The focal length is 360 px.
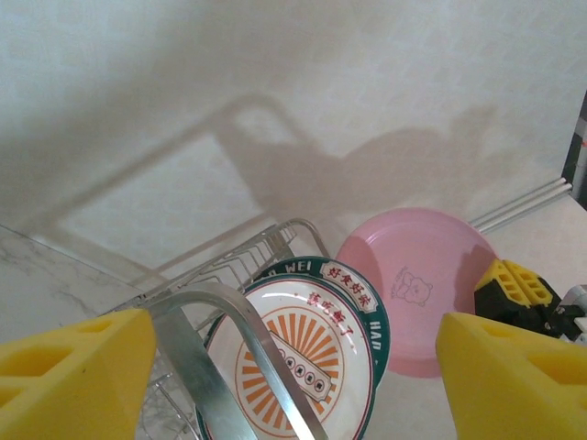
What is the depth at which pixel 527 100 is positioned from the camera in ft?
1.982

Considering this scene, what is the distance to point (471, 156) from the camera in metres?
0.687

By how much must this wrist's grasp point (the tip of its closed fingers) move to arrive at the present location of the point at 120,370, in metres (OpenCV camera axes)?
(-0.039, 0.004, -0.016)

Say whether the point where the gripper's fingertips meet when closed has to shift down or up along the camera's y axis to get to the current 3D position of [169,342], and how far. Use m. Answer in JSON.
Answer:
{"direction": "down", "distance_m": 0.057}

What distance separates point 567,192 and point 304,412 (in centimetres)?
90.1

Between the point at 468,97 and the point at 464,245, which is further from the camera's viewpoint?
the point at 468,97

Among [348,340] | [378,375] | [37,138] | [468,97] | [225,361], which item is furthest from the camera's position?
[468,97]

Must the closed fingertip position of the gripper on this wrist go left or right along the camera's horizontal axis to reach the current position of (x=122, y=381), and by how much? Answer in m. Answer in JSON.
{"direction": "left", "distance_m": 0.039}

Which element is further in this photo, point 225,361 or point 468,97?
point 468,97

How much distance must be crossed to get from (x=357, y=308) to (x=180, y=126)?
1.094 feet

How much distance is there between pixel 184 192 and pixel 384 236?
0.334m

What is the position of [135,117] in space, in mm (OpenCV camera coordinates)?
(-206, -132, 468)

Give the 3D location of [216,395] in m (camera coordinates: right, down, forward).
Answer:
(-0.053, 0.125, 0.252)

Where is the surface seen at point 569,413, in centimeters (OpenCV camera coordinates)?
(4.1, 2.9, 5.2)

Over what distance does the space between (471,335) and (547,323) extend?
293mm

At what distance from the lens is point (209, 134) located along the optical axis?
51.2 cm

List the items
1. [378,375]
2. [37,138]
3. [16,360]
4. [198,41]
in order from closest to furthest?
[16,360]
[378,375]
[198,41]
[37,138]

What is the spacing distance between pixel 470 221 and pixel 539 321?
0.610 m

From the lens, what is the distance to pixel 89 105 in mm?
443

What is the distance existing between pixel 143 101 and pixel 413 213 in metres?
0.361

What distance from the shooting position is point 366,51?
0.470 m

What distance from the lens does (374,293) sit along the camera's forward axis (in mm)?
392

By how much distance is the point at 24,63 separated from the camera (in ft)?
1.288

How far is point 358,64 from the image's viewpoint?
481 millimetres

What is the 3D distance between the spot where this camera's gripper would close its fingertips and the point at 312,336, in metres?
0.266

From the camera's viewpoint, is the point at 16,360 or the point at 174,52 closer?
the point at 16,360

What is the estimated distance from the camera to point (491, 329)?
0.080 m
